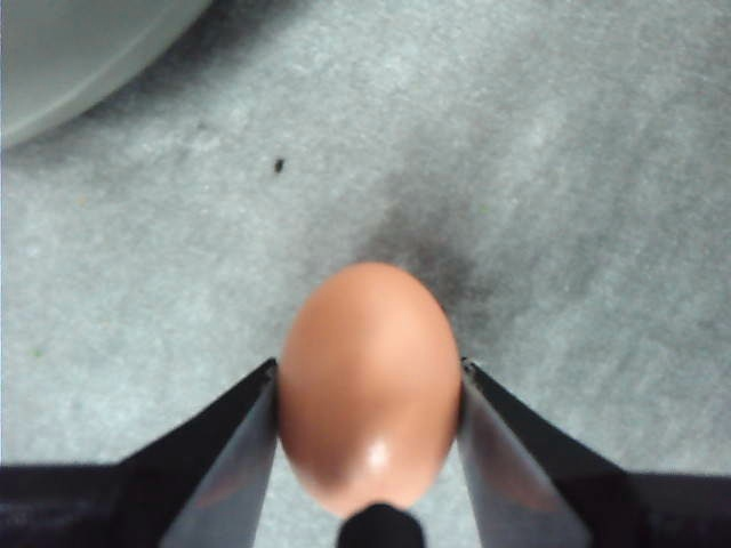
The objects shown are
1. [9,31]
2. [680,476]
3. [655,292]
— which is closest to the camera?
[680,476]

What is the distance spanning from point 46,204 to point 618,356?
0.547 ft

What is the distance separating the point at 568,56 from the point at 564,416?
0.096 metres

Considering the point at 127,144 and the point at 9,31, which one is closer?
the point at 9,31

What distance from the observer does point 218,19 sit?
14.3 centimetres

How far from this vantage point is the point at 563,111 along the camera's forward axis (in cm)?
13.6

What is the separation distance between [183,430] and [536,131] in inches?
4.34

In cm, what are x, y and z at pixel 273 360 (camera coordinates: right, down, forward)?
(-2.5, 2.2, 12.8)

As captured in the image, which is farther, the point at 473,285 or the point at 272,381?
the point at 473,285

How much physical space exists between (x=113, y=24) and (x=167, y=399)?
10.0 centimetres

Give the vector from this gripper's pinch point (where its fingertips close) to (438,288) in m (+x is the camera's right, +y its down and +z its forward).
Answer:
(0.018, -0.021, 0.008)

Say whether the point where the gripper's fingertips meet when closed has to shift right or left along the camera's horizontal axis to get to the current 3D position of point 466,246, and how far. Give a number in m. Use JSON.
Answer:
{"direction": "right", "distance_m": 0.025}

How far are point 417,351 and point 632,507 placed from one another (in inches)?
2.06

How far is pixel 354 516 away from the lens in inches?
2.55

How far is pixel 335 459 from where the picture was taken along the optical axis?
101mm

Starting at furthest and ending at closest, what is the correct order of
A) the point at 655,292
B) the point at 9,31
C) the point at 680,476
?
the point at 655,292 → the point at 9,31 → the point at 680,476

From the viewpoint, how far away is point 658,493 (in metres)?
0.057

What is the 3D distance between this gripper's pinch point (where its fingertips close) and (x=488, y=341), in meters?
0.033

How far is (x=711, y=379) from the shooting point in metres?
0.137

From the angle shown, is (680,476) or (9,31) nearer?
(680,476)

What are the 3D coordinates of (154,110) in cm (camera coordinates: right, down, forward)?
(-6.2, -4.6, 14.6)

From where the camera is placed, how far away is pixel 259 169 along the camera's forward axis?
5.68 inches

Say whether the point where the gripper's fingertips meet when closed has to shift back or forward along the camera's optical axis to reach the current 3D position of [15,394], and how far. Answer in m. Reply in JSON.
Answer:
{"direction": "forward", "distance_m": 0.022}

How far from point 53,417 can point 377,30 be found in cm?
14.7

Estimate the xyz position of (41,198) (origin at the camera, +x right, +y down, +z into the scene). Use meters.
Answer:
(-0.097, -0.022, 0.151)

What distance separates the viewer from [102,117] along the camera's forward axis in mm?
147

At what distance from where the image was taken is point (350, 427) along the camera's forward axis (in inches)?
3.95
